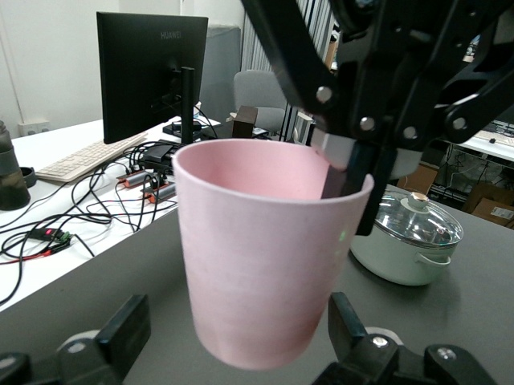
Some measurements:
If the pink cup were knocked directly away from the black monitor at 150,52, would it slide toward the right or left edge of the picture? Right
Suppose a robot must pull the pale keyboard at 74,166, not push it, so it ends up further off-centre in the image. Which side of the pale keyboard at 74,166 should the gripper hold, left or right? Left
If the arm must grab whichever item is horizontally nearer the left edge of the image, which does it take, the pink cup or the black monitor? The black monitor
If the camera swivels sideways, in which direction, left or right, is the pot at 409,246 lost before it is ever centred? Left
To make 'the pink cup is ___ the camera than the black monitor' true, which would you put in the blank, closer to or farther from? Closer to
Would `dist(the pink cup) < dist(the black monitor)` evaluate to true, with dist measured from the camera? Yes
